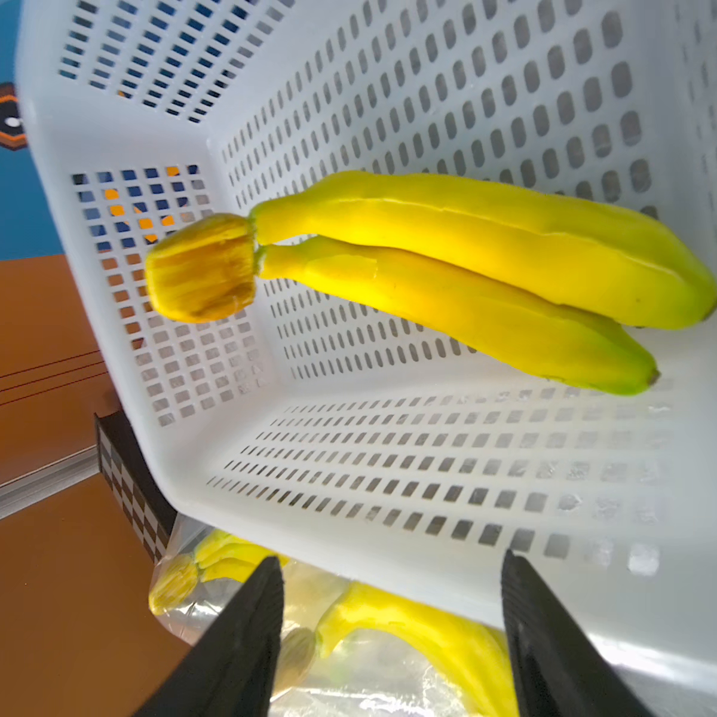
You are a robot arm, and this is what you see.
Measure how far the banana seen at column 555, row 342 is from the gripper's fingertips. (Unit: millimeters) Reply in plain English.
roughly 89mm
